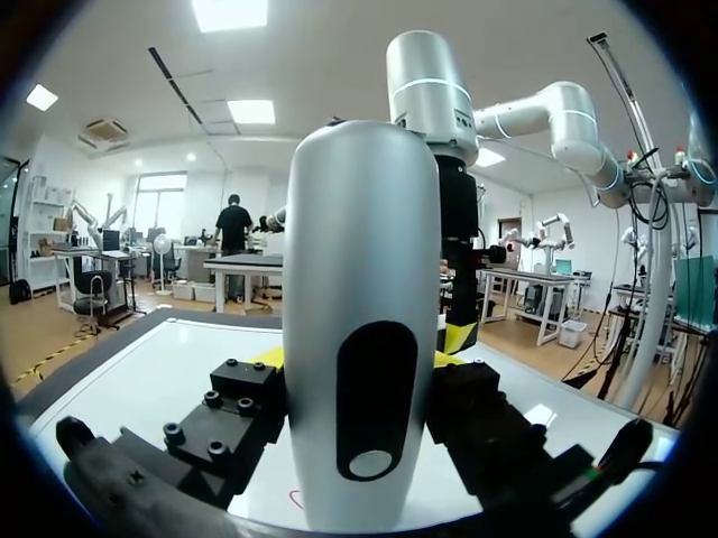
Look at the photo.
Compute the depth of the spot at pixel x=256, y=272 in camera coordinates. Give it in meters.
1.352 m
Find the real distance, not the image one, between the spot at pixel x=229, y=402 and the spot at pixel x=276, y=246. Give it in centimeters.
442.6 cm
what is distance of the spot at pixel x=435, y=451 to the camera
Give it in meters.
0.137 m
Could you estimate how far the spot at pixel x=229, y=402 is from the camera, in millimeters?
62 mm
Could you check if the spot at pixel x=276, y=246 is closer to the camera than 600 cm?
yes
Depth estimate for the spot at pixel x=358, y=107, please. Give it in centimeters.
243.4 cm
